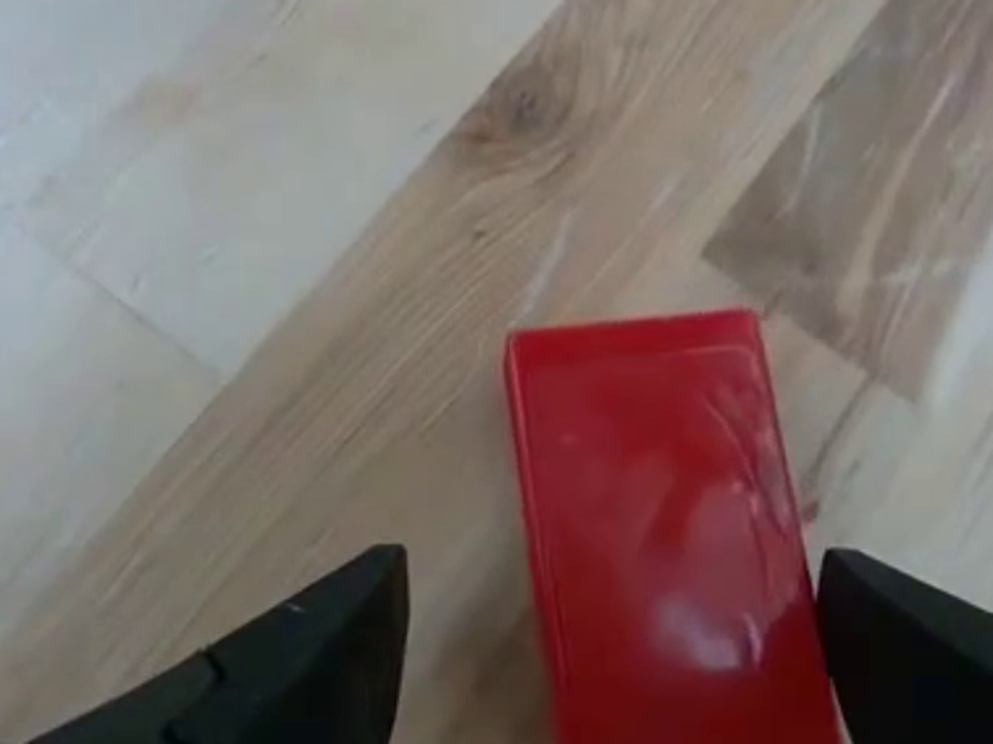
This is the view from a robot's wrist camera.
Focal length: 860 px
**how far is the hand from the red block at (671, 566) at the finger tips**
0.7 cm

